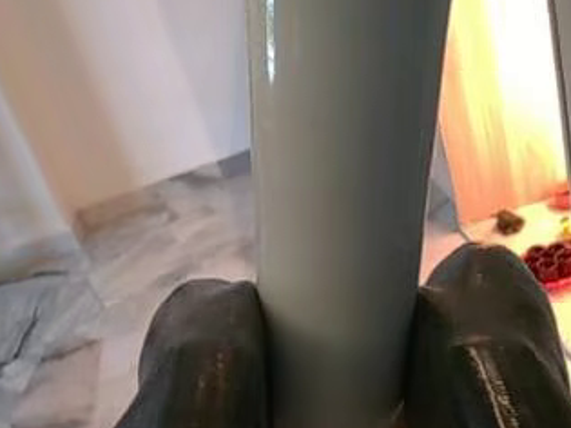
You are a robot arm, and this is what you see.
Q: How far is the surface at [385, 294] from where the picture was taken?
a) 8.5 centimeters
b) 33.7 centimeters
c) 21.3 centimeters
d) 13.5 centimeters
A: a
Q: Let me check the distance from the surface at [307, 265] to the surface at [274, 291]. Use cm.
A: 0.6 centimeters
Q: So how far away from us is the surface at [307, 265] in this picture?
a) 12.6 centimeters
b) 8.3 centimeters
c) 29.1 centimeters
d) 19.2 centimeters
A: b
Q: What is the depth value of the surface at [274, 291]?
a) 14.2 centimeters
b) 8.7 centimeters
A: b
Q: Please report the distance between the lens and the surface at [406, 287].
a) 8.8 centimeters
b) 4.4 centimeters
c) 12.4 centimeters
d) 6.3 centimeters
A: a
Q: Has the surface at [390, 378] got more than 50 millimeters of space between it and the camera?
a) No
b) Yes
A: b
